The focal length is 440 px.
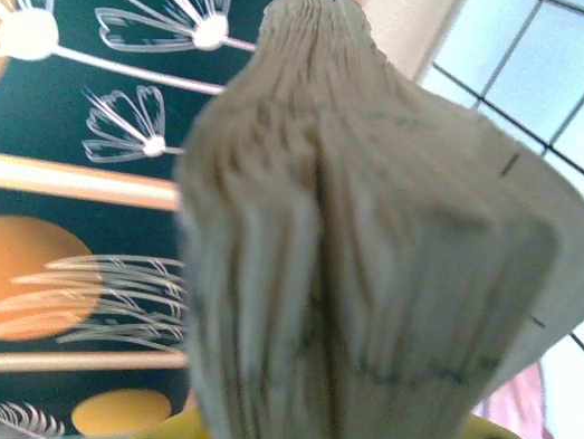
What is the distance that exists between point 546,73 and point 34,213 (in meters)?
0.581

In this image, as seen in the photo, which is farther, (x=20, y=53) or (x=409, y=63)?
(x=409, y=63)

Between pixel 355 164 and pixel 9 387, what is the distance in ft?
2.822

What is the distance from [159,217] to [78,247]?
11.4 centimetres

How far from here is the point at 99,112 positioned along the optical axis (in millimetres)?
498

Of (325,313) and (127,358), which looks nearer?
(325,313)

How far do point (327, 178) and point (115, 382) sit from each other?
85.0 cm

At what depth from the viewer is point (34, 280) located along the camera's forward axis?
611 mm

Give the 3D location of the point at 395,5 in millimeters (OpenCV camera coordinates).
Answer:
(119, -245, 504)

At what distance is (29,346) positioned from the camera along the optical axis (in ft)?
2.243

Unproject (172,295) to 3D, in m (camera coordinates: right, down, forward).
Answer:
(-0.187, 0.119, 0.696)

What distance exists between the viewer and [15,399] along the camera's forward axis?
744mm

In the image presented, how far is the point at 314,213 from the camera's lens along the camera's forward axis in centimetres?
5.6

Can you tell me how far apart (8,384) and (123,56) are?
58.1 centimetres

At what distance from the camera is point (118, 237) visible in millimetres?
604

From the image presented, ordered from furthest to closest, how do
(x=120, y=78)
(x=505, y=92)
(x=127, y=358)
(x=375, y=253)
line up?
(x=127, y=358) > (x=120, y=78) > (x=505, y=92) > (x=375, y=253)

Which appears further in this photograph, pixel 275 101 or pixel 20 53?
pixel 20 53

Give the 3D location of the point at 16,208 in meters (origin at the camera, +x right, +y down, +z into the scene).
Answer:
(-0.332, -0.013, 0.540)

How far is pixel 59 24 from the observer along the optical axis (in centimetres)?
43.7

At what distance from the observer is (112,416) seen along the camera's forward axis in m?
0.848

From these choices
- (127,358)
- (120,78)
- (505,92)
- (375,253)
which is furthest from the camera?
(127,358)

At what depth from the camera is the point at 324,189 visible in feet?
0.193

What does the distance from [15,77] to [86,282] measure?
11.64 inches
